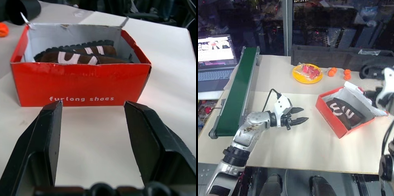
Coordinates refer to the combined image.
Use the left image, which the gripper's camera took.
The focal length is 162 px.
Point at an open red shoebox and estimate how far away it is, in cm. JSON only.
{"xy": [79, 86], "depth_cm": 23.3}
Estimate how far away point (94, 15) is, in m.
0.672
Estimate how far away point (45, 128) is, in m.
0.067
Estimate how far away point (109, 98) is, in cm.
25.3
